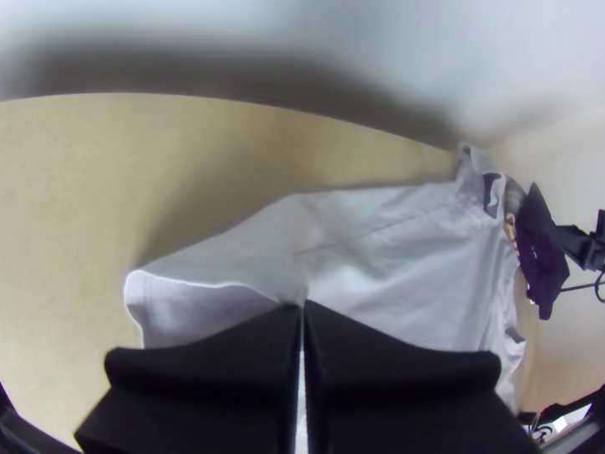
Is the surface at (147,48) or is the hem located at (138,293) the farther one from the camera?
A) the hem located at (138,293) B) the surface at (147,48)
B)
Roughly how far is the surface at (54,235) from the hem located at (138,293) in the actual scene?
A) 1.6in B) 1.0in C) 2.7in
C)
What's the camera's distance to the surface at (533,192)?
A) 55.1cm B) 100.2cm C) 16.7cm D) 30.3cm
A)
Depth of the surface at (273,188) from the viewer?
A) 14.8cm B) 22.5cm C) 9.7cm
B)
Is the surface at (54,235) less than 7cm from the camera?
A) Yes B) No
B)
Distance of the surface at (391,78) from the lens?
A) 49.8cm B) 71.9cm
A)
